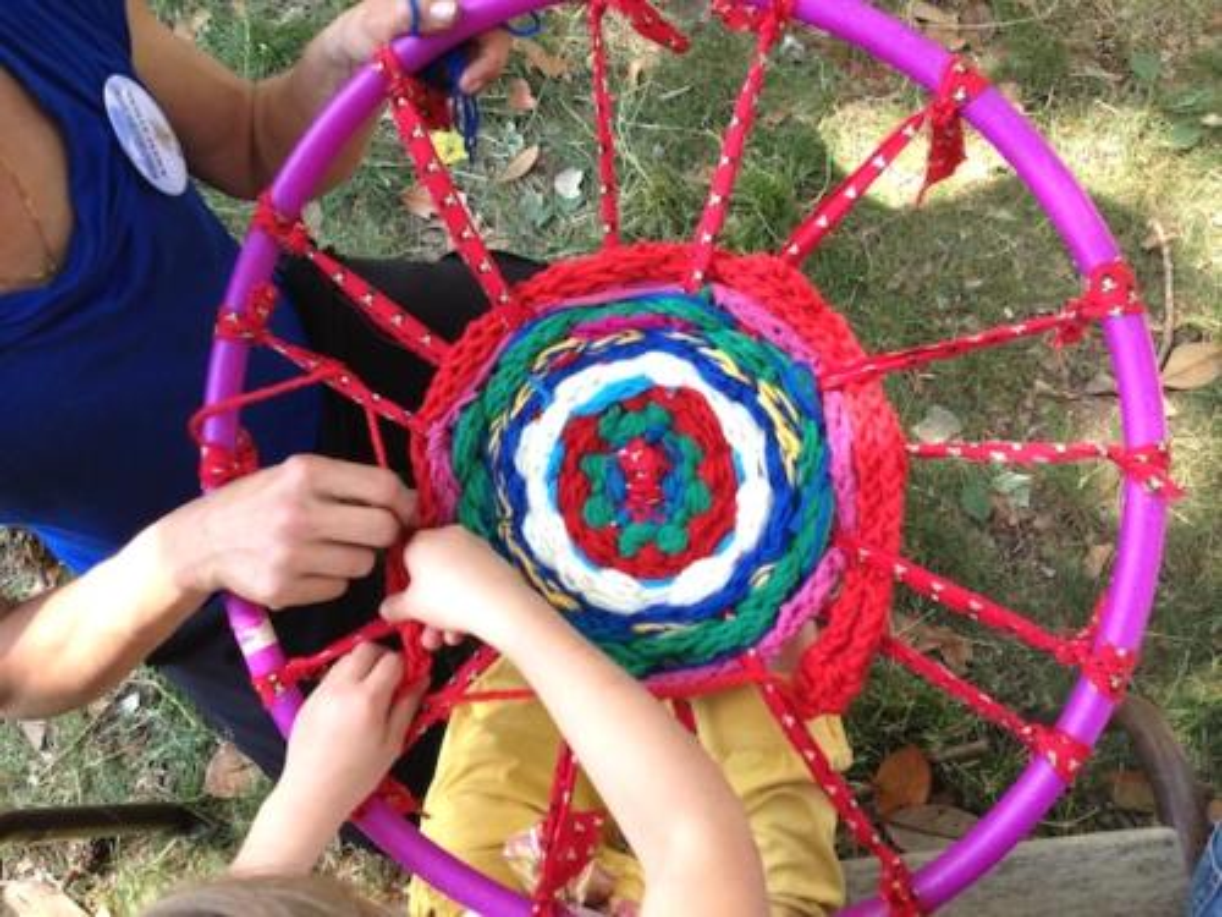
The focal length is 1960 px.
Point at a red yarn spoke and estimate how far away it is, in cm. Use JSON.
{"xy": [1061, 324], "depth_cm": 113.6}
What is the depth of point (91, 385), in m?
1.24
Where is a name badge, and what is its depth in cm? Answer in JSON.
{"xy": [145, 135], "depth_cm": 124.9}
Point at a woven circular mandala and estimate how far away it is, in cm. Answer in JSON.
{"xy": [651, 475], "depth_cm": 119.8}
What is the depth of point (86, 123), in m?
1.23
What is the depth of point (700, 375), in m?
1.20
